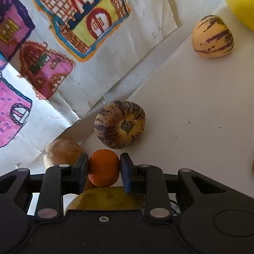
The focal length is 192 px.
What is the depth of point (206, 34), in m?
0.174
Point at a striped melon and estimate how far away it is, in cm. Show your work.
Position in the image: (120, 124)
Edges: (94, 125), (145, 125)
Size in pixels = 145 - 94 = 51 px
Physical size ~ 4.9 cm
Distance = focal length * physical size / size in pixels = 192 * 4.9 / 51 = 18.4 cm
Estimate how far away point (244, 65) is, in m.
0.168
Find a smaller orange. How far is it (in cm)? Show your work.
Position in the image: (103, 167)
Edges: (104, 149), (104, 187)
Size in pixels = 187 - 149 = 38 px
Physical size ~ 2.7 cm
Distance = focal length * physical size / size in pixels = 192 * 2.7 / 38 = 13.6 cm
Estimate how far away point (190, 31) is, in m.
0.233
